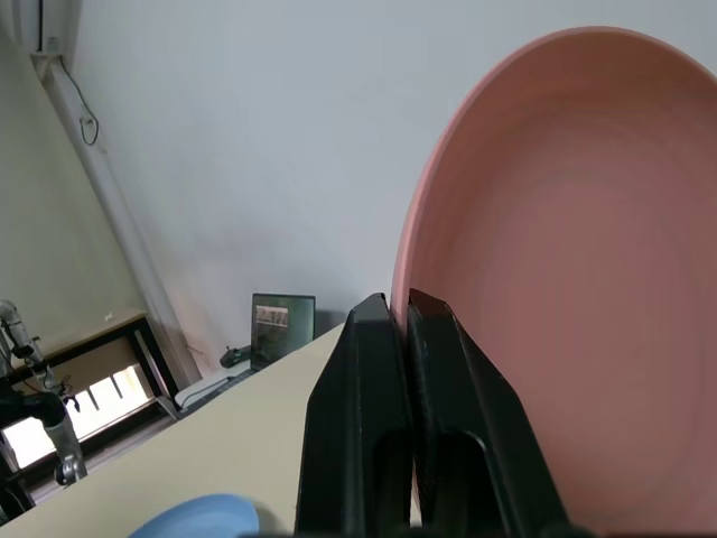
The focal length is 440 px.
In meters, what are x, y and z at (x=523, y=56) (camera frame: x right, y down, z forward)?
(0.041, -0.051, 0.104)

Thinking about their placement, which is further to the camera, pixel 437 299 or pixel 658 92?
pixel 658 92

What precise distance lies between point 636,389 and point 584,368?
0.080 feet

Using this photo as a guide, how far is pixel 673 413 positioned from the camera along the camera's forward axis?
0.481ft

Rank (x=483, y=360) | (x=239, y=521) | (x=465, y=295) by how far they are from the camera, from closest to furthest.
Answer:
(x=483, y=360), (x=465, y=295), (x=239, y=521)

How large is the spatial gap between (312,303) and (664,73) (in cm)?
92.3

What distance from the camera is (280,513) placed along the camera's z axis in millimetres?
459

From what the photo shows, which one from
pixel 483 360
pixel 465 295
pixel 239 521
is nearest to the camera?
pixel 483 360

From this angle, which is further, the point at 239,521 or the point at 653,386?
the point at 239,521

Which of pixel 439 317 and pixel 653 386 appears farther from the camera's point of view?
pixel 653 386

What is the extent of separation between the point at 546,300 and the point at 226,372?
1.245 m

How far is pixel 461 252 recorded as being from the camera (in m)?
0.122

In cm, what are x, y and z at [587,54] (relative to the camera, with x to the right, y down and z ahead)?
(6.5, -6.0, 12.1)

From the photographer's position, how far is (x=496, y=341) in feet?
0.408

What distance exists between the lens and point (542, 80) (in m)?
0.119

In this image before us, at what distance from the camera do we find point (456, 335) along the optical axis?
0.075m

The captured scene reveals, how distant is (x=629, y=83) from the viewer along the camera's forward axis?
0.138 meters

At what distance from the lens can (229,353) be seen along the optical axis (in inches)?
51.87

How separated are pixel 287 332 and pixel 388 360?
3.463ft

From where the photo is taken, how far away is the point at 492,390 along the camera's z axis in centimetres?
6.8

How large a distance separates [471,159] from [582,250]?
0.177 feet

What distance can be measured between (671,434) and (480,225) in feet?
0.322

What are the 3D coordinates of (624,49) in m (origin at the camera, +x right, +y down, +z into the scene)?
(0.078, -0.063, 0.126)
